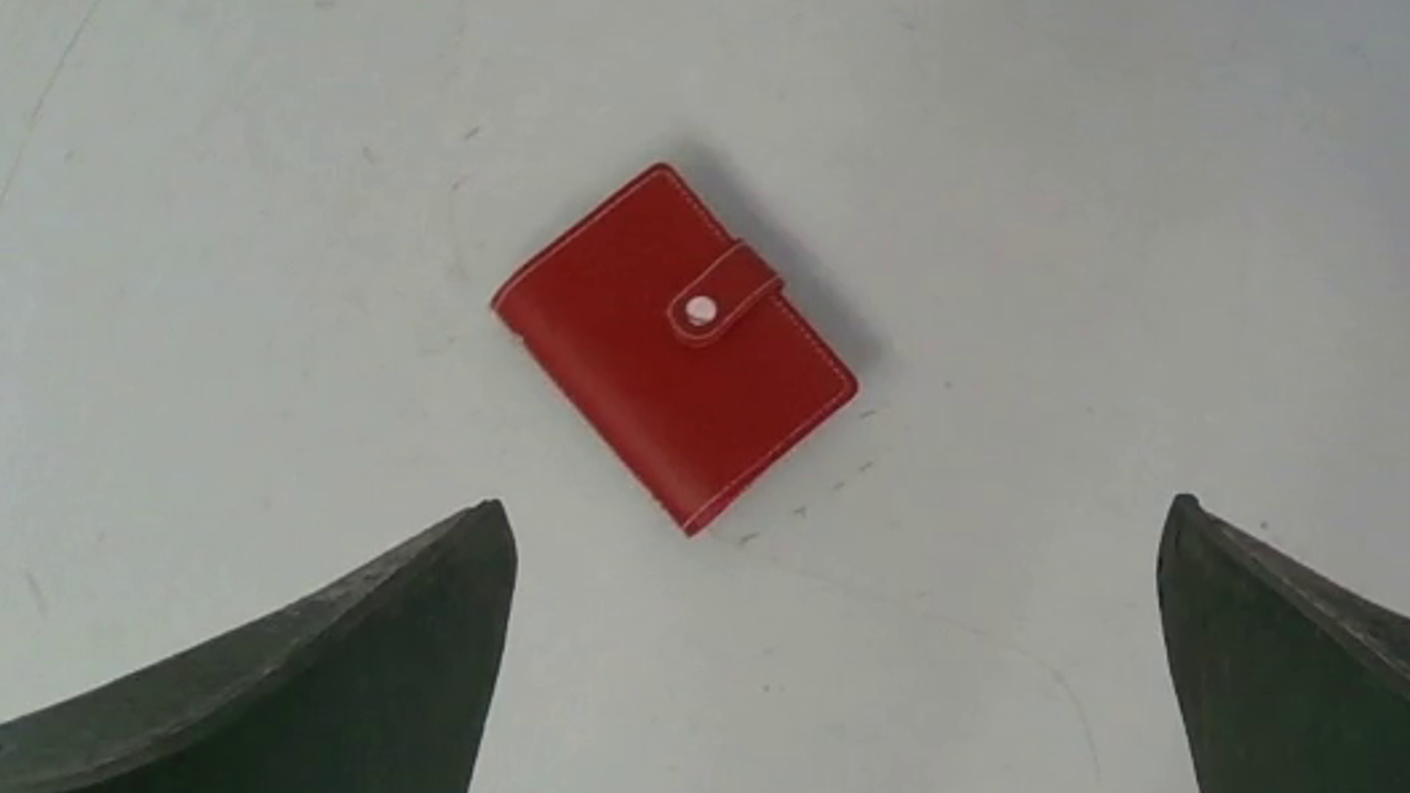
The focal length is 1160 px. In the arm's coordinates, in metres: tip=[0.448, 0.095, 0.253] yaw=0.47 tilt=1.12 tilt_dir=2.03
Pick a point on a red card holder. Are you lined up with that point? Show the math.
Red card holder: at (679, 343)
Spot straight below the gripper: (819, 615)
Gap right in the image ≈ -0.046 m
Gap up in the image ≈ 0.088 m
Image right, in the arm's axes = (cos(yaw), sin(yaw)) = (cos(0.47), sin(0.47)) = (0.892, 0.453)
Image up, in the arm's axes = (-sin(yaw), cos(yaw)) = (-0.453, 0.892)
Move = gap right * image right + gap up * image up = -0.046 * (0.892, 0.453) + 0.088 * (-0.453, 0.892) = (-0.081, 0.058) m
Goal = tip + move = (0.448, 0.095) + (-0.081, 0.058) = (0.367, 0.153) m
Length of the move = sqrt((-0.081)^2 + 0.058^2) = 0.100 m
Lined up (within 0.02 m)? 0.100 >= 0.02, so no
